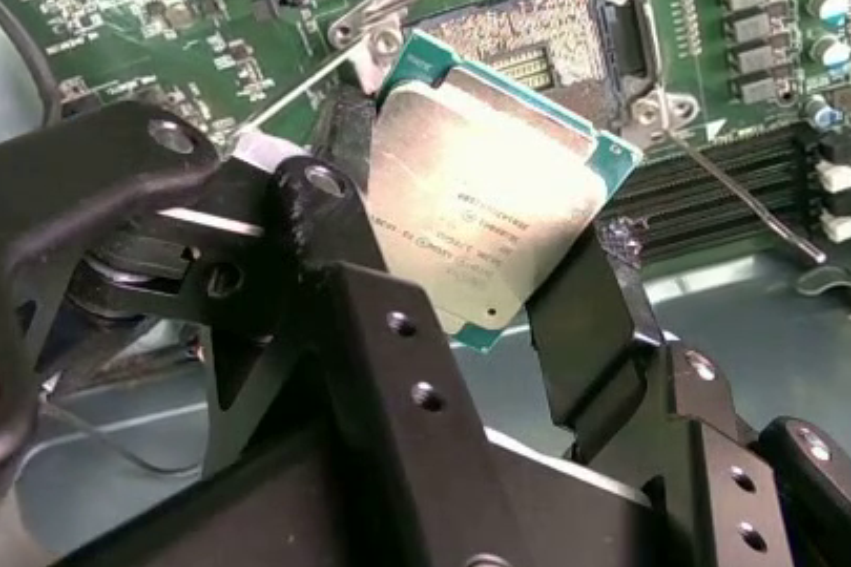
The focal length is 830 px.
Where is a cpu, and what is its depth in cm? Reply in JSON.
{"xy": [482, 211], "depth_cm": 14.7}
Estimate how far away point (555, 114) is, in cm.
14.3
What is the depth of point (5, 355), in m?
0.068
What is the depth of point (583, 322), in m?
0.139
